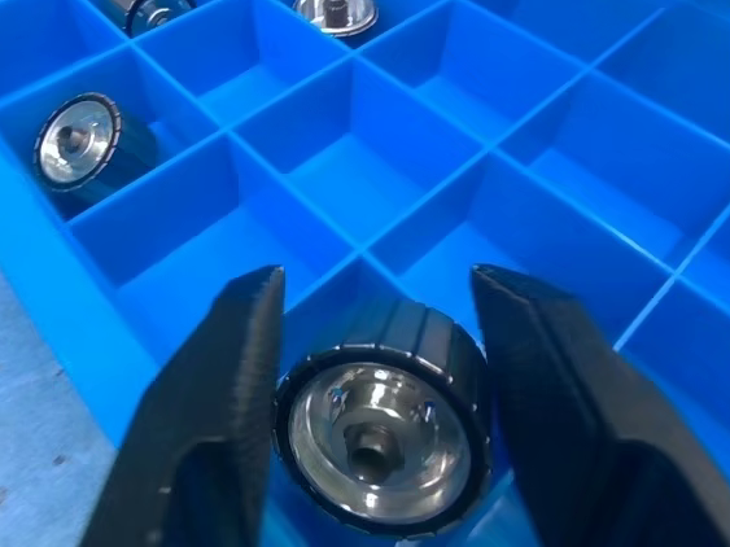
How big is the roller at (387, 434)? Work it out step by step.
Real span ≈ 3.9 cm
Endpoints: (309, 495), (483, 362)
Apparent span = √((483 − 309)² + (495 − 362)²) = 219 px
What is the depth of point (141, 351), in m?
0.10
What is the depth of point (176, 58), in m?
0.19
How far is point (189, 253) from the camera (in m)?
0.17
